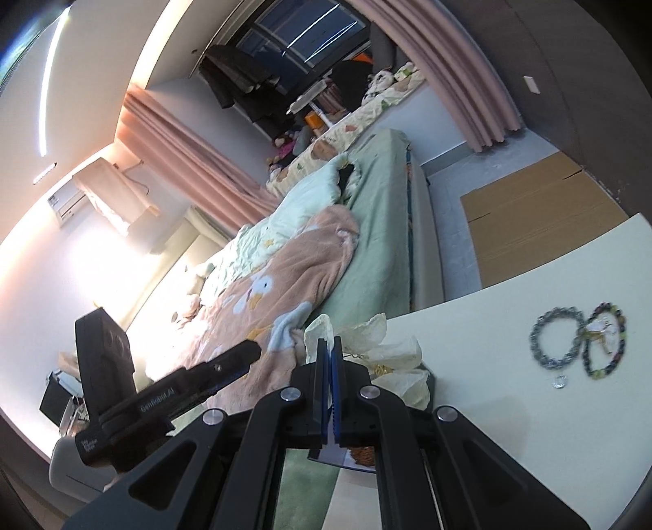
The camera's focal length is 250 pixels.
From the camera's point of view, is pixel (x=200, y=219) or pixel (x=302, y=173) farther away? pixel (x=200, y=219)
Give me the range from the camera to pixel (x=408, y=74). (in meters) approx. 1.08 m
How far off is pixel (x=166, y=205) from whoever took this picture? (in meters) approx. 2.10 m
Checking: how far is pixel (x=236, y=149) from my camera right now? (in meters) approx. 2.01 m
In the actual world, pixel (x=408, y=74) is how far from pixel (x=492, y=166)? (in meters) approx. 0.75 m
